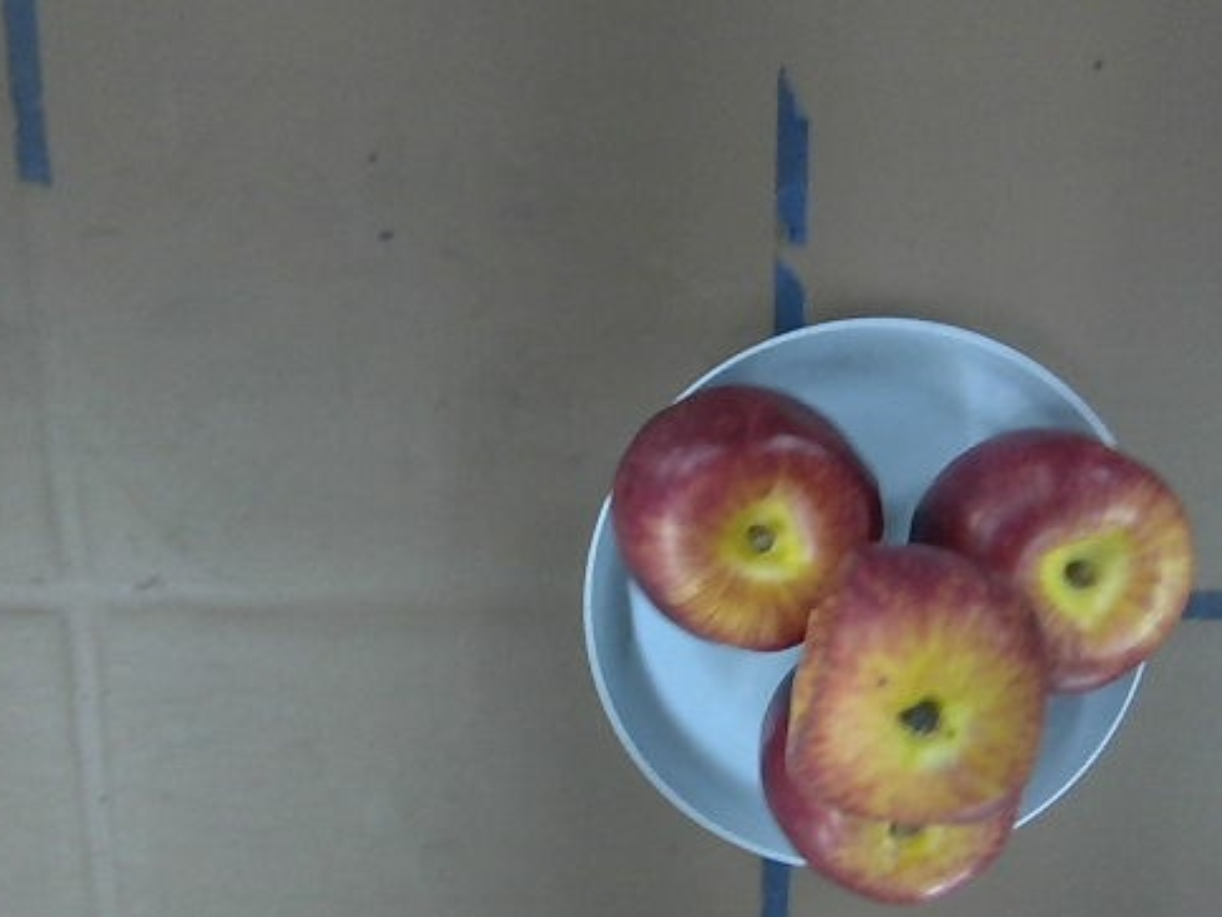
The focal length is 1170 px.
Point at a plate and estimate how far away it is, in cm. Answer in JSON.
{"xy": [912, 387], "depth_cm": 36.8}
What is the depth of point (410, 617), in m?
0.388
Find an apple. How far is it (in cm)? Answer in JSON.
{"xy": [743, 493], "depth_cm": 31.0}
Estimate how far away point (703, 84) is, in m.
0.356
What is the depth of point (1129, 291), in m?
0.370
